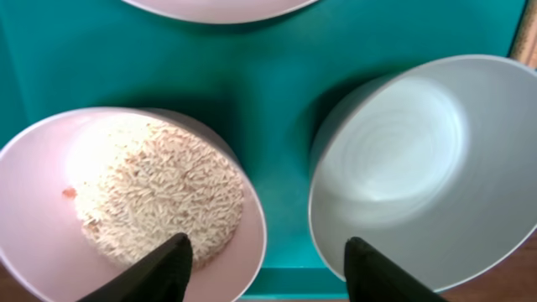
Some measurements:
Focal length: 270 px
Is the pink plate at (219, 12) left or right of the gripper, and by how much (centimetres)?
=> left: 2.1
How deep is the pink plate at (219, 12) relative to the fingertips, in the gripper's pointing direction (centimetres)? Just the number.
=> 6.1
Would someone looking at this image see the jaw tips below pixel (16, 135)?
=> yes
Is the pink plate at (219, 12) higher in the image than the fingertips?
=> yes
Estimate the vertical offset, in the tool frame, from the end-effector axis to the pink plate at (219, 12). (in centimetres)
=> up: 7.5
